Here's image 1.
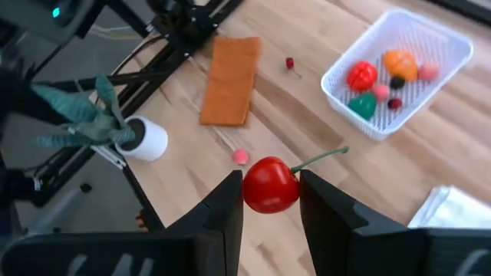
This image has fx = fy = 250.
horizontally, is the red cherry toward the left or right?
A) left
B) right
B) right
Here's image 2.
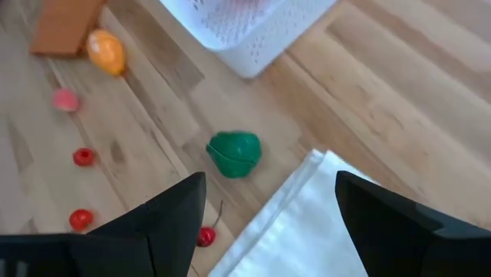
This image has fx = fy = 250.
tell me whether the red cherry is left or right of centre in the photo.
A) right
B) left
B) left
